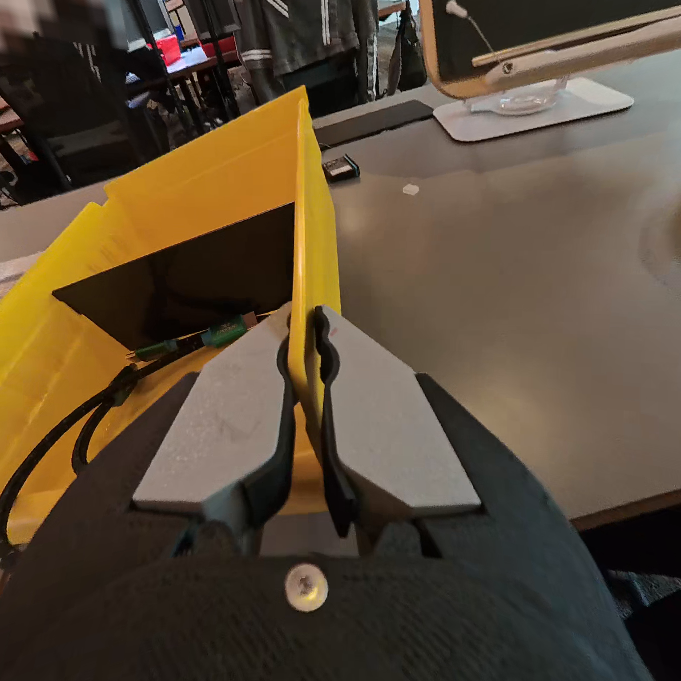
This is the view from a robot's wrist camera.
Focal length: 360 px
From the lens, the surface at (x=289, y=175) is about 323 millimeters away.
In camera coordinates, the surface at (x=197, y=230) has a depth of 354 millimeters.
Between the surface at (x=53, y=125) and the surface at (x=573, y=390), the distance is 2305 millimeters.
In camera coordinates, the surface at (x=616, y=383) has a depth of 239 millimeters.
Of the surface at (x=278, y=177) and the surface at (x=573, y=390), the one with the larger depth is the surface at (x=278, y=177).
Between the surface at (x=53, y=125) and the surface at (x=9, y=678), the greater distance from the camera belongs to the surface at (x=53, y=125).
